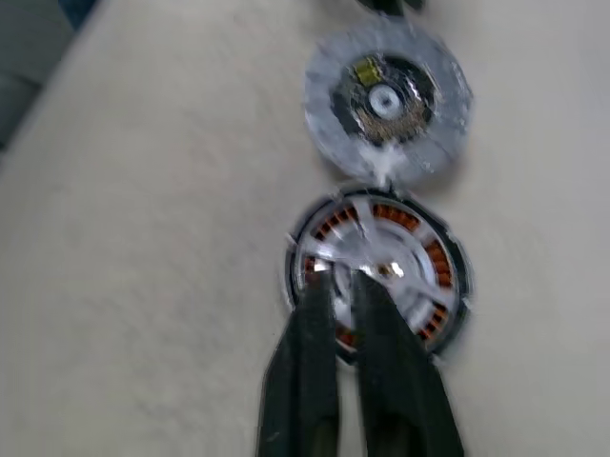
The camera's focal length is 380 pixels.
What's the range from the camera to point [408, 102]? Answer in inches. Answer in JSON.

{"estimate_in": 7.7}

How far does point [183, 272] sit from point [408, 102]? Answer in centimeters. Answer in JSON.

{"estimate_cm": 14.2}

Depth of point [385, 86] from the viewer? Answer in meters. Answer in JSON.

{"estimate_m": 0.197}

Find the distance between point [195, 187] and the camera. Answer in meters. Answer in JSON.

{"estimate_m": 0.199}

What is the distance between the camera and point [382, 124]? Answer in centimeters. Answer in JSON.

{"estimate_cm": 19.2}

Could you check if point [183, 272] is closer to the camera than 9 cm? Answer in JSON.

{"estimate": false}

